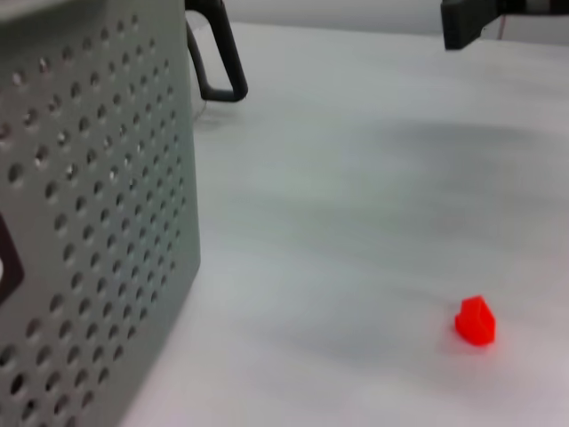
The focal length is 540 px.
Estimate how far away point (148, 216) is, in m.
0.20
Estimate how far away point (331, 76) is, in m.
0.57
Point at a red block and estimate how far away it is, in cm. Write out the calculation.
Pixel: (476, 321)
Opposite edges: (474, 295), (474, 346)
Size in pixels = 346 - 295 = 51 px
Actual size: about 2.3 cm
Distance = focal length * actual size / size in pixels = 540 * 2.3 / 51 = 24.4 cm
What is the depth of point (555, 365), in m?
0.23
